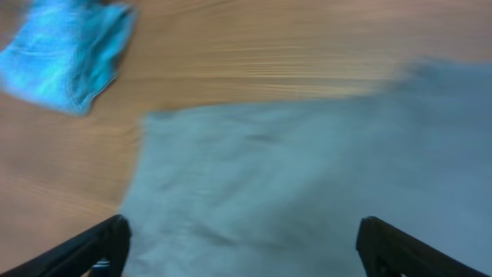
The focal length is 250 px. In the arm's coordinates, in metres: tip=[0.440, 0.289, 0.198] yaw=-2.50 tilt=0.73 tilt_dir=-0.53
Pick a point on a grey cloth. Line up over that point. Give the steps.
Grey cloth: at (264, 176)
Where the gripper would land: (304, 208)
Offset right in the picture ≈ -0.046 m
Offset up in the picture ≈ 0.037 m
Picture right, in the arm's axes = (cos(yaw), sin(yaw)) = (cos(-2.50), sin(-2.50)) = (-0.801, -0.598)
Picture up, in the arm's axes = (-sin(yaw), cos(yaw)) = (0.598, -0.801)
Move = offset right · picture right + offset up · picture up = -0.046 · (-0.801, -0.598) + 0.037 · (0.598, -0.801) = (0.059, -0.002) m
Goal = tip + move = (0.440, 0.289) + (0.059, -0.002) = (0.499, 0.287) m
Distance to move = √(0.059² + (-0.002)²) = 0.059 m
Lined up already (within 0.02 m)? 0.059 ≥ 0.02, so no
